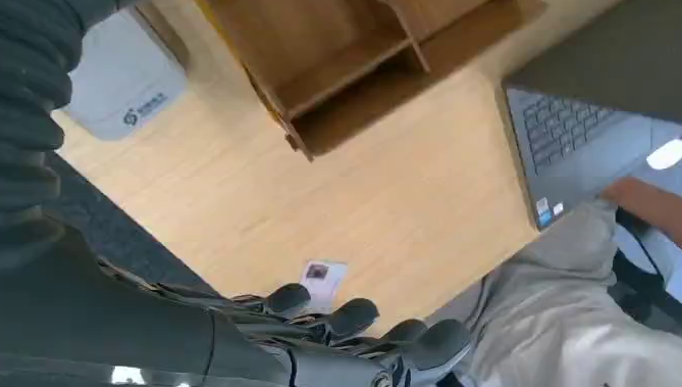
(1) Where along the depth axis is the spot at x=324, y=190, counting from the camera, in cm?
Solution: 46.3 centimeters
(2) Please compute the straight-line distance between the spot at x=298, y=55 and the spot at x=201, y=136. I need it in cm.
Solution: 12.4 centimeters
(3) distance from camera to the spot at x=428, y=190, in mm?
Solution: 515 millimeters
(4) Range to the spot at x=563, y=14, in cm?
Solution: 46.6 centimeters
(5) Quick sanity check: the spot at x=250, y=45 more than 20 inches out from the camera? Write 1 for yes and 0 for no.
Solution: 0
